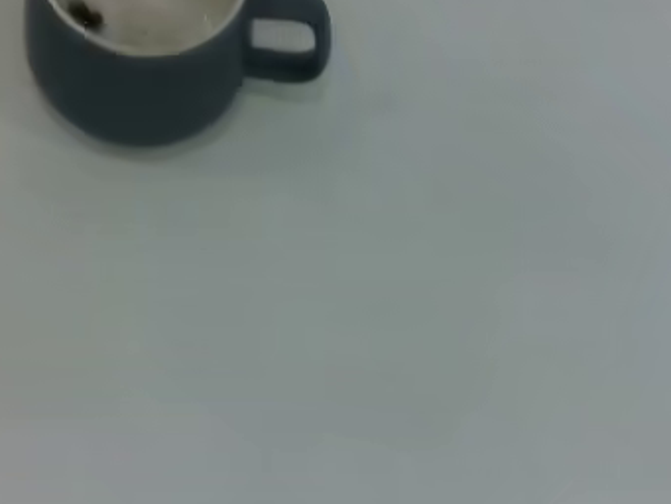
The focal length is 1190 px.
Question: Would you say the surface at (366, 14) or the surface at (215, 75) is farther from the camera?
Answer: The surface at (366, 14).

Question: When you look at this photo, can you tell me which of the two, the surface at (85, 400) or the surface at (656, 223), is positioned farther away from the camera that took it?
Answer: The surface at (656, 223).

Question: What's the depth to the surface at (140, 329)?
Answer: 510 millimetres.

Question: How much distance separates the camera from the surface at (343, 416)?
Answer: 513 millimetres.

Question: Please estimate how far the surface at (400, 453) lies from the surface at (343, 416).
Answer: 29 millimetres.

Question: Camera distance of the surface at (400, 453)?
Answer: 512 millimetres.

